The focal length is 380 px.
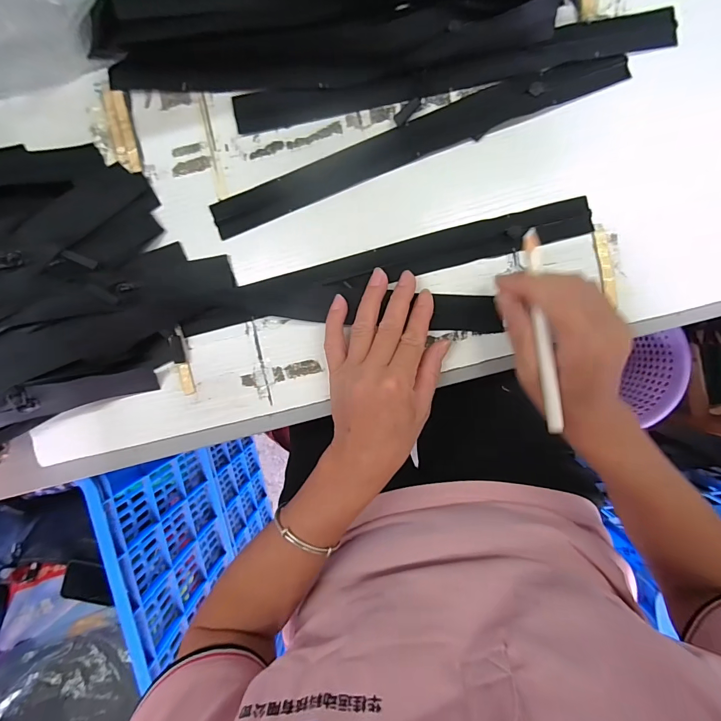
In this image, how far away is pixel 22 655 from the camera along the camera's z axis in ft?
2.07

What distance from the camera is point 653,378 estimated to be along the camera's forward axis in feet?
2.63

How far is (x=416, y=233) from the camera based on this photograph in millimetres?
323

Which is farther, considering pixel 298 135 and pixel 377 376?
pixel 298 135

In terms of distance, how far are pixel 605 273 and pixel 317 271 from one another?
239 mm

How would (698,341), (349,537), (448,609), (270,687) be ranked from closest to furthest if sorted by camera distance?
(270,687) → (448,609) → (349,537) → (698,341)

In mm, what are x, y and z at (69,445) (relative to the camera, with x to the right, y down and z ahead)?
(-263, 77, 348)

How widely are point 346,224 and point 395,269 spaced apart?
5.7 cm

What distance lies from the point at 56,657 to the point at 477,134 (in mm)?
951

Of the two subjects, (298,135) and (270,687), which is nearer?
(270,687)

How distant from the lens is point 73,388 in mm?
311

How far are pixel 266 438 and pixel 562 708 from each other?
972mm

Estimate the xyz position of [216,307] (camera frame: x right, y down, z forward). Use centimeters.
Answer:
(-12.4, -4.6, 33.1)

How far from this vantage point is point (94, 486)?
0.50m

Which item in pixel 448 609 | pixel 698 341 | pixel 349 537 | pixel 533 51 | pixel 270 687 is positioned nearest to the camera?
pixel 270 687

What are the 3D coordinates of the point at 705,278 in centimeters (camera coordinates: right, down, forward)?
(35.3, -8.4, 39.3)

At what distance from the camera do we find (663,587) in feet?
1.11

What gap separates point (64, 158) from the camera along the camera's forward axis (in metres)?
0.32

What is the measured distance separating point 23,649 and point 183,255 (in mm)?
772

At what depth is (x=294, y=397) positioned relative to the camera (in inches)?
13.25

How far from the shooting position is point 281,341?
0.33 metres

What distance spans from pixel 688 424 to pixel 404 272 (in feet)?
2.72
